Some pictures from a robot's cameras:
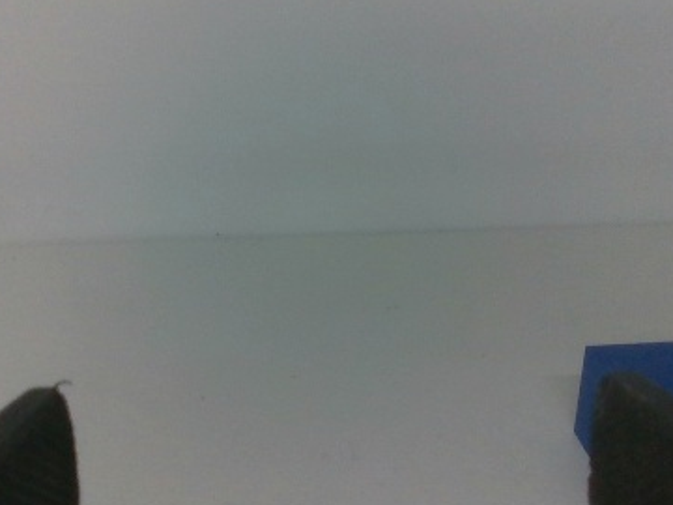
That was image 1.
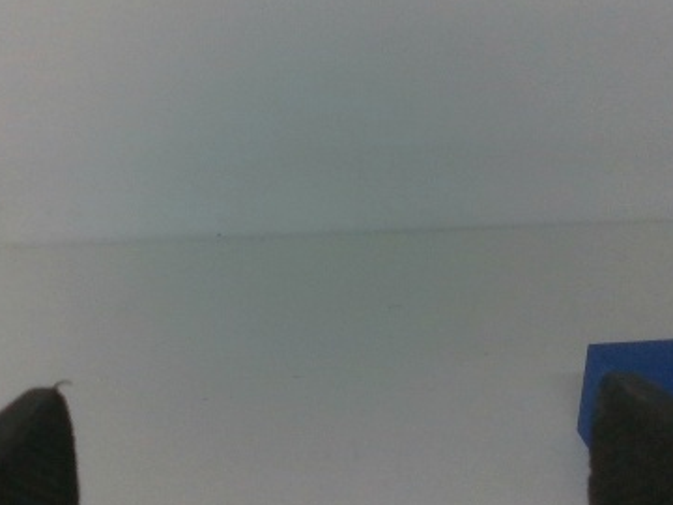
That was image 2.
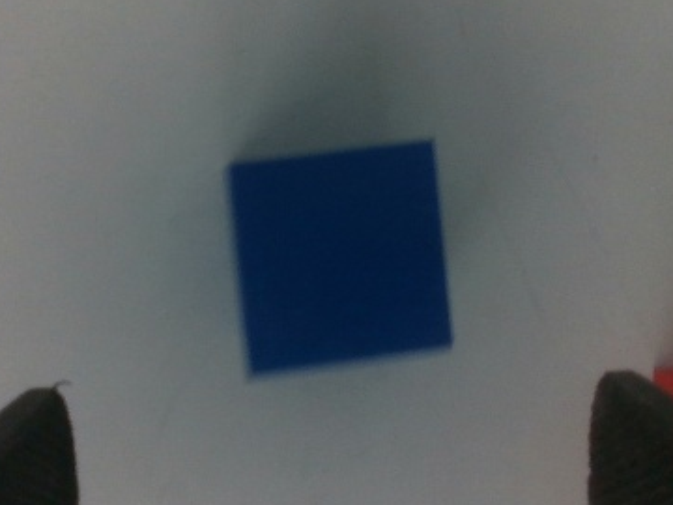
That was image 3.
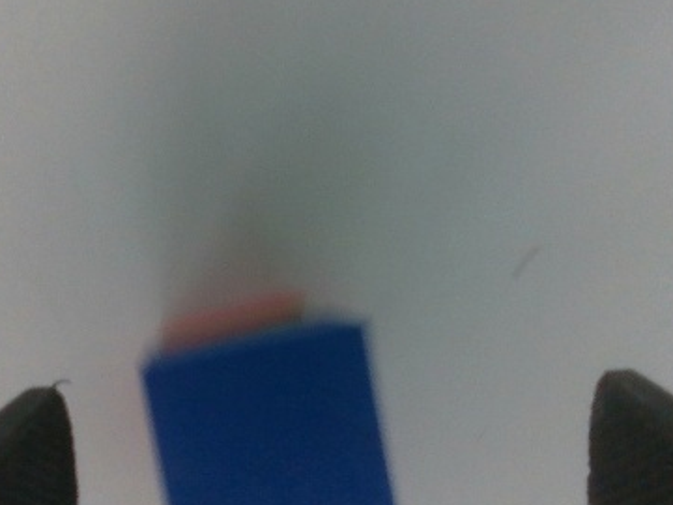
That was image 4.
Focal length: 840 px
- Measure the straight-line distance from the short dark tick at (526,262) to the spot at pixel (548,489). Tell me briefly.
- Somewhere around 9.0 cm.
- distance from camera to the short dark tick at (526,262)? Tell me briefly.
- 34.9 cm from the camera.
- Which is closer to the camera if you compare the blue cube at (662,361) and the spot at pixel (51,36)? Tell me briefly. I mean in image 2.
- The blue cube at (662,361).
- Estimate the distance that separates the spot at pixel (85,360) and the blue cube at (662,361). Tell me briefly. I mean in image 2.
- Around 31.4 cm.
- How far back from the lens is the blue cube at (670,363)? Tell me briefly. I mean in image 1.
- 39.9 cm, roughly.
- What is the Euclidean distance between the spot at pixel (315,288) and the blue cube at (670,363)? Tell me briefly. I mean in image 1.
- 24.4 cm
